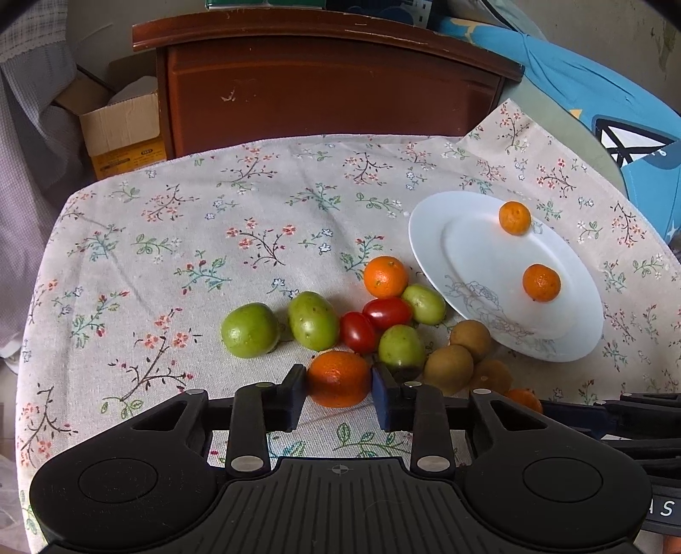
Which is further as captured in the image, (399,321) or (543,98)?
(543,98)

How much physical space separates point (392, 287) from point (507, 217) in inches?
6.60

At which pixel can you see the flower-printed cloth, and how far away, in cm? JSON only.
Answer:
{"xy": [170, 238], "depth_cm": 22.8}

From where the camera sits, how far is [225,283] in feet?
0.683

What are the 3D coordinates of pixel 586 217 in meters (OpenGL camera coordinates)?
(0.313, 0.099, -0.308)

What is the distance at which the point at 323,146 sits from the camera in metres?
0.336

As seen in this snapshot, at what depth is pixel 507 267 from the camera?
0.255 m

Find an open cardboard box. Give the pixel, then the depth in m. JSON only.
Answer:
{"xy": [119, 127], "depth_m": 0.321}

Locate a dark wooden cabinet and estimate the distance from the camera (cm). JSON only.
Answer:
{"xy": [323, 85], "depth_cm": 29.7}

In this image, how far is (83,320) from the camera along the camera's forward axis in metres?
0.165

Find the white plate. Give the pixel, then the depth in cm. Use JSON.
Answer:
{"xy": [477, 264], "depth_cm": 25.0}

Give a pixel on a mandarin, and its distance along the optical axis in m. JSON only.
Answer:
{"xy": [339, 378], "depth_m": 0.141}

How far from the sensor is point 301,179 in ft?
0.983

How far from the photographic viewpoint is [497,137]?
378mm

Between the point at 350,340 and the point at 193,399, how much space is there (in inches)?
4.10

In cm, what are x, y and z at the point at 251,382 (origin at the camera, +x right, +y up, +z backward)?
(-5.0, -4.8, -16.7)

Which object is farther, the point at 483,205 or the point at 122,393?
the point at 483,205

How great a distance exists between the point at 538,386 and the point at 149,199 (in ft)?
1.200

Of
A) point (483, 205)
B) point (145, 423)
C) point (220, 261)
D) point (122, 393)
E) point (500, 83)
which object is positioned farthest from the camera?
point (500, 83)

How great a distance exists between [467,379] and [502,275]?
0.417 ft

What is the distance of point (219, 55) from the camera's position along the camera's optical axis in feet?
0.749

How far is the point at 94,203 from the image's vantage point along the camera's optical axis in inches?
9.33
